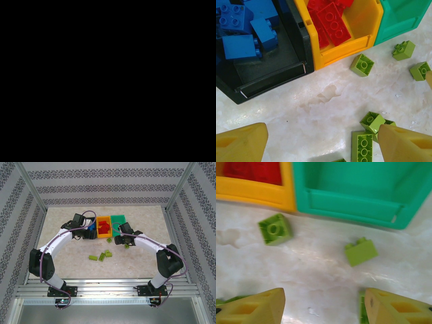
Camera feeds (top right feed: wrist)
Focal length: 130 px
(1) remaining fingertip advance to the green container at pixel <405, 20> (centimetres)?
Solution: 21.3 cm more.
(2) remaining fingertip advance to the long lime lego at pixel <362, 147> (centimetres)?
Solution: 9.5 cm more.
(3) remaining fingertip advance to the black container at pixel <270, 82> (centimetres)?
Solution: 10.0 cm more.
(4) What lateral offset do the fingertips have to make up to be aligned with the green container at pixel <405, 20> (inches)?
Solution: 6.3 in to the right or so.
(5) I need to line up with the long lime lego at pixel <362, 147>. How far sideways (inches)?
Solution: Roughly 2.8 in to the right.
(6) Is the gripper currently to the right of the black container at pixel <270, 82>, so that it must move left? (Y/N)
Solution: Y
